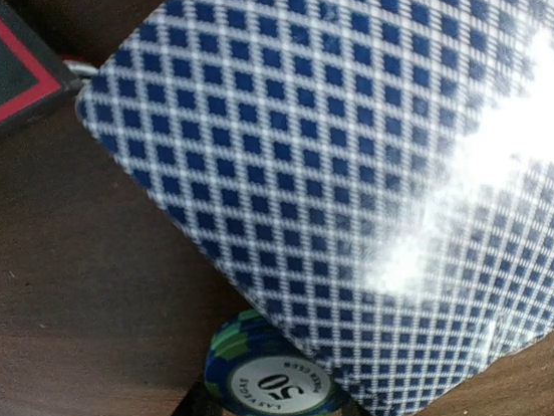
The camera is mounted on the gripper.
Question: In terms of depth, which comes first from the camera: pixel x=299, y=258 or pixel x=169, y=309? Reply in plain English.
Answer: Checking pixel x=299, y=258 against pixel x=169, y=309, the one with less depth is pixel x=299, y=258.

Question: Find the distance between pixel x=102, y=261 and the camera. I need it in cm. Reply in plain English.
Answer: In camera coordinates, pixel x=102, y=261 has a depth of 7.5 cm.

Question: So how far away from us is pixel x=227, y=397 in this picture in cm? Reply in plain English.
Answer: The picture puts pixel x=227, y=397 at a depth of 8.2 cm.

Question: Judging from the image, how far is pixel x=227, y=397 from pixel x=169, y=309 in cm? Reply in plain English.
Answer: A string stretched from pixel x=227, y=397 to pixel x=169, y=309 would measure 2.9 cm.

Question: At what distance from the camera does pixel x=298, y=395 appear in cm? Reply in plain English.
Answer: The distance from the camera to pixel x=298, y=395 is 8.2 cm.

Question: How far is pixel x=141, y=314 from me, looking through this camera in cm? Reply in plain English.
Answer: Seen from the camera, pixel x=141, y=314 lies at a depth of 8.2 cm.

